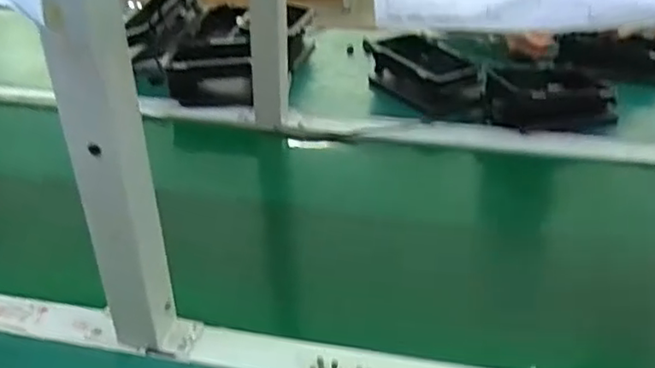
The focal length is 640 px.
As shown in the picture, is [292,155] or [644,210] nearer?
[644,210]

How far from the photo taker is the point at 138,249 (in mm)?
501

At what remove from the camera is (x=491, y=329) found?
89.3cm

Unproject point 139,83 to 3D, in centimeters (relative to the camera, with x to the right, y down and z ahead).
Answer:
(-30.6, -16.4, 104.5)

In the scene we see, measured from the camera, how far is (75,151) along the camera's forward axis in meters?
0.447

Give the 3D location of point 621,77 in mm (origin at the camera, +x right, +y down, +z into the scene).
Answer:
(504, -183, 1101)

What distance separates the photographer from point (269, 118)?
912 millimetres

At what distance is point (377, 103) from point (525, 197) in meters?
0.310

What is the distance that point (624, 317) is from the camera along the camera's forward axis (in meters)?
0.806

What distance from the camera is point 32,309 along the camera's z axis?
23.99 inches

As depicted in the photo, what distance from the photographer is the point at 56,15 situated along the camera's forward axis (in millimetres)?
390

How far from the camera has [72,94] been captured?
0.423 meters

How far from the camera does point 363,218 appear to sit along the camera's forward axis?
3.103ft

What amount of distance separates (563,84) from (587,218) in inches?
10.81

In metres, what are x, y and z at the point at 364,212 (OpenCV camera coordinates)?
(0.055, 0.042, 0.943)

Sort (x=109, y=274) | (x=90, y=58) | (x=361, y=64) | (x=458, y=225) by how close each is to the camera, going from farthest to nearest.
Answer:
(x=361, y=64), (x=458, y=225), (x=109, y=274), (x=90, y=58)

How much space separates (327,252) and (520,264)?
0.277 meters

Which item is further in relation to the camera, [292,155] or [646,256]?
[292,155]

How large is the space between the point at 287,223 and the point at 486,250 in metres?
0.293

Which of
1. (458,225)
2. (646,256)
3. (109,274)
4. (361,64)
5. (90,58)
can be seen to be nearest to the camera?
(90,58)

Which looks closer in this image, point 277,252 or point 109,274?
point 109,274

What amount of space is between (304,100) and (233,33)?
181 mm

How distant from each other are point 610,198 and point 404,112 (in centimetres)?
36.9
